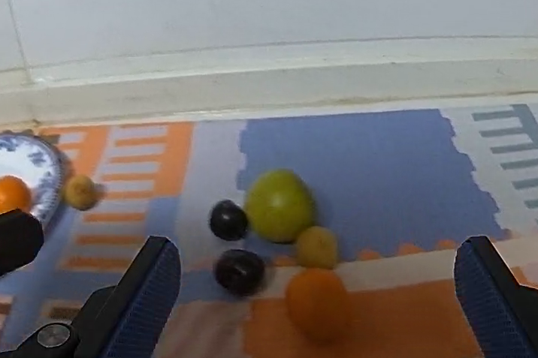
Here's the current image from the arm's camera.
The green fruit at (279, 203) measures 46 millimeters across.
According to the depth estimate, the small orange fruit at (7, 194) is 300 millimeters from the camera.
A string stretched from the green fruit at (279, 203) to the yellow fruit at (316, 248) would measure 37 millimeters.
